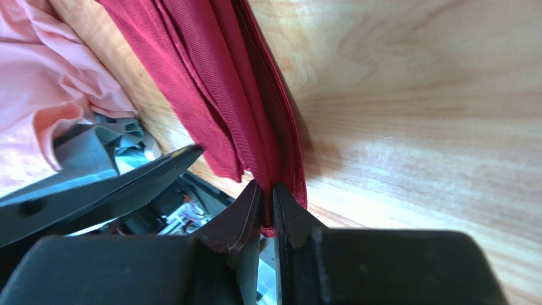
Query: how far the cloth @ column 59, row 85 from gripper fingers
a: 0.45 metres
b: 1.71 metres
c: 0.23 metres
d: 0.87 metres
Result: a
